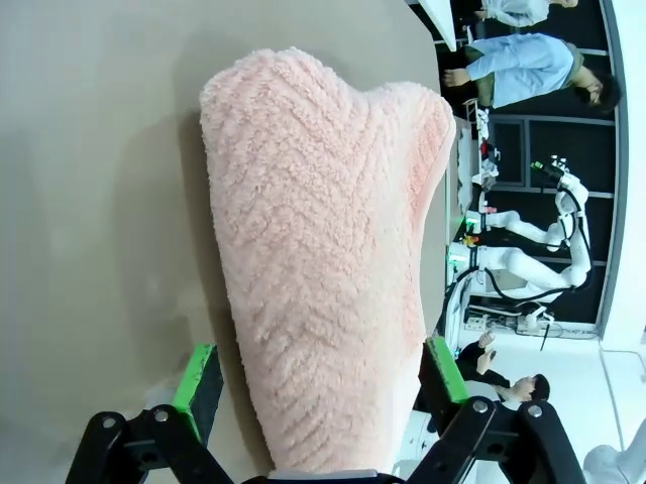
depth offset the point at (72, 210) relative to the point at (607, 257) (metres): -3.479
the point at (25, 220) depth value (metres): 0.085
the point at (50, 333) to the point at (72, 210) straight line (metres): 0.041
